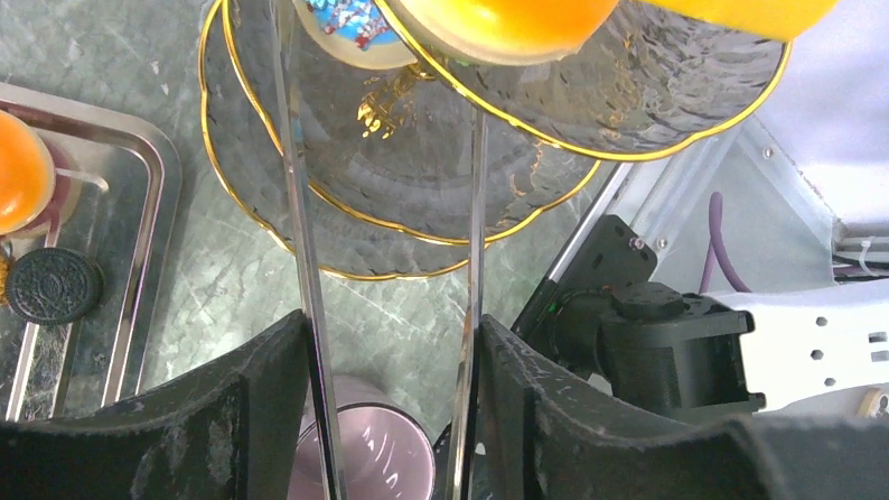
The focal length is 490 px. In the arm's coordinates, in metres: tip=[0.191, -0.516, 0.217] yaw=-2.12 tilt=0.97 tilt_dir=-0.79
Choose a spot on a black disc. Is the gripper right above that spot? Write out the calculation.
Black disc: at (53, 281)
Going straight down, the gripper lands at: (309, 297)
Offset right in the picture ≈ -0.151 m
Offset up in the picture ≈ 0.009 m
Picture right, in the arm's axes = (cos(yaw), sin(yaw)) = (cos(-2.12), sin(-2.12)) = (-0.522, -0.853)
Picture up, in the arm's axes = (-sin(yaw), cos(yaw)) = (0.853, -0.522)
Move = offset right · picture right + offset up · picture up = -0.151 · (-0.522, -0.853) + 0.009 · (0.853, -0.522) = (0.086, 0.124) m
New position = tip + move = (0.191, -0.516) + (0.086, 0.124) = (0.277, -0.392) m
Distance to move = √(0.086² + 0.124²) = 0.151 m
Lined up (within 0.02 m)? 0.151 ≥ 0.02, so no
